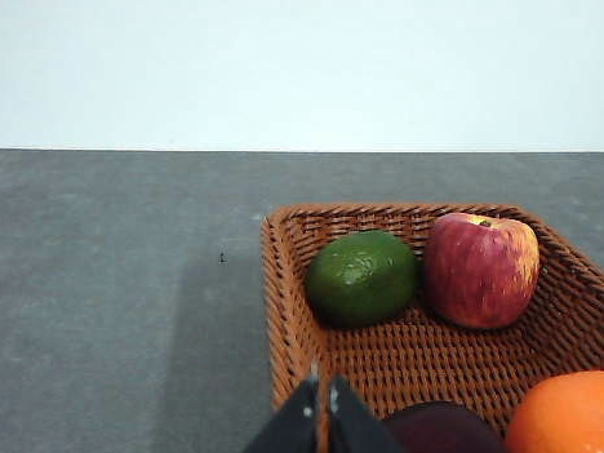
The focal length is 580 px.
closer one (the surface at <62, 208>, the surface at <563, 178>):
the surface at <62, 208>
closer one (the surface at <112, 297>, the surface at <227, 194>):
the surface at <112, 297>
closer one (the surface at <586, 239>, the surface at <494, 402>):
the surface at <494, 402>
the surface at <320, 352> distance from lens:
339 millimeters
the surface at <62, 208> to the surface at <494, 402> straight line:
432 millimeters
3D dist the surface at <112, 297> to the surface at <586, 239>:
412 millimeters
